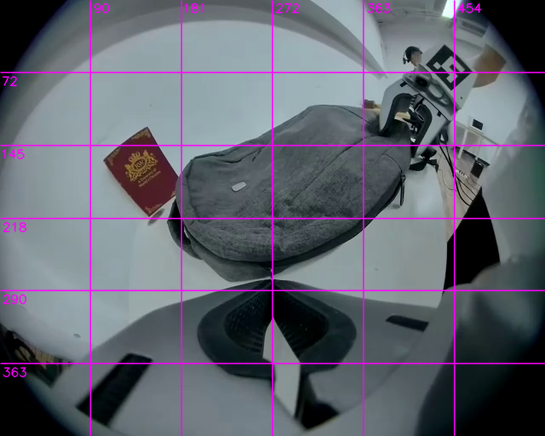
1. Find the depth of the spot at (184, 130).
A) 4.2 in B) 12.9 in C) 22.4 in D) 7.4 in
B) 12.9 in
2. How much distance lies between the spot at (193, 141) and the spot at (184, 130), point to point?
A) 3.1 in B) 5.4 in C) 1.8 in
C) 1.8 in
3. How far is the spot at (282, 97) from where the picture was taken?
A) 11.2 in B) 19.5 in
B) 19.5 in
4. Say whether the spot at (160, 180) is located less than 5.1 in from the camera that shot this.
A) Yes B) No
B) No
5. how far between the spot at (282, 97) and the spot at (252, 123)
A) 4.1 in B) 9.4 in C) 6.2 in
B) 9.4 in
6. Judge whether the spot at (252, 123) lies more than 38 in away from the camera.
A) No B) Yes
A) No
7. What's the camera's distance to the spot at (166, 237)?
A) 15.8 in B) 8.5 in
B) 8.5 in
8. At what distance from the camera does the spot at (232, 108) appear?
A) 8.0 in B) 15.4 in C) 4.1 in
B) 15.4 in
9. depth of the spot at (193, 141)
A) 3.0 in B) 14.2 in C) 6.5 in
B) 14.2 in
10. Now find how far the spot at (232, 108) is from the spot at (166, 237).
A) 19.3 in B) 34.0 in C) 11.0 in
A) 19.3 in
